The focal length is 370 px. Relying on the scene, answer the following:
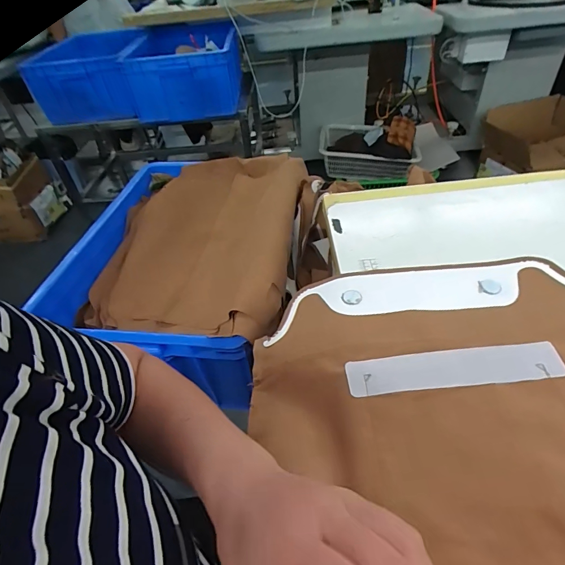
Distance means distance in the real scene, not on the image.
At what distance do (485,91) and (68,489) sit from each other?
2.202 metres

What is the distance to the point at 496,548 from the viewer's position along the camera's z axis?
0.253m

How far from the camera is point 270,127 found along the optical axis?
252.5 cm

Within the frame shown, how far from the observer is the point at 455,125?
1897 mm

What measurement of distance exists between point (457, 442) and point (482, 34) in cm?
179.1

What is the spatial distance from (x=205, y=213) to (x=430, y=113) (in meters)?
2.150

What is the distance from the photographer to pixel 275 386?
1.279 feet

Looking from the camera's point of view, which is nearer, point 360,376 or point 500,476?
point 500,476

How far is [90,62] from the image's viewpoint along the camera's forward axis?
1322 mm

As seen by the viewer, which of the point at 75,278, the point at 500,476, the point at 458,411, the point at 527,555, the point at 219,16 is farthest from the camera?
the point at 219,16

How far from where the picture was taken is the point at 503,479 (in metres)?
0.285

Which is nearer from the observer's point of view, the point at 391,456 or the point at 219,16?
the point at 391,456

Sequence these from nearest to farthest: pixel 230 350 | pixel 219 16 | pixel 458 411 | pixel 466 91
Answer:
pixel 458 411 → pixel 230 350 → pixel 219 16 → pixel 466 91

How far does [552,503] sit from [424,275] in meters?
0.243

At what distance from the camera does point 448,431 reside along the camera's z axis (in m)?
0.310

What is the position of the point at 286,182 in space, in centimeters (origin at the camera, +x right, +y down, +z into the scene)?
(0.9, -21.1, 79.0)

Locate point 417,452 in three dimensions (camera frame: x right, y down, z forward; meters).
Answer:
(0.108, 0.137, 0.300)

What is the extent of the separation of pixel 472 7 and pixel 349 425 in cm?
201.2

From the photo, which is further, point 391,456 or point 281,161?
point 281,161

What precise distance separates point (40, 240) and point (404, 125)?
71.95 inches

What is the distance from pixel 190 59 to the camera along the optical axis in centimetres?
125.5

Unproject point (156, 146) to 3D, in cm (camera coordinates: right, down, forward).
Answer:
(-88.6, -95.8, 262.5)

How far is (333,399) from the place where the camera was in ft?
1.124
